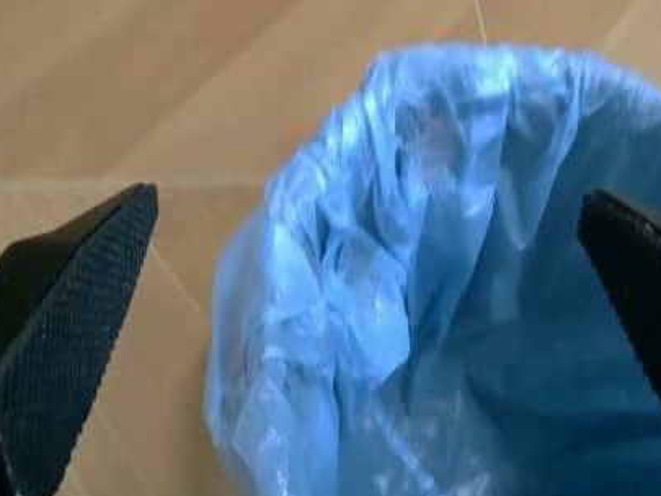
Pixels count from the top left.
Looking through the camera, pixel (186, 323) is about 0.423 metres away.
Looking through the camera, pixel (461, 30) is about 0.571 metres away.
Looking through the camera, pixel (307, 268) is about 0.206 metres away.
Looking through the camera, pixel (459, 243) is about 0.291 metres away.
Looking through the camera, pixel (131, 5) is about 0.558 metres away.
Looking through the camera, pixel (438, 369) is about 0.370 metres away.
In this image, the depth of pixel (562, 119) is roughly 0.243 metres.
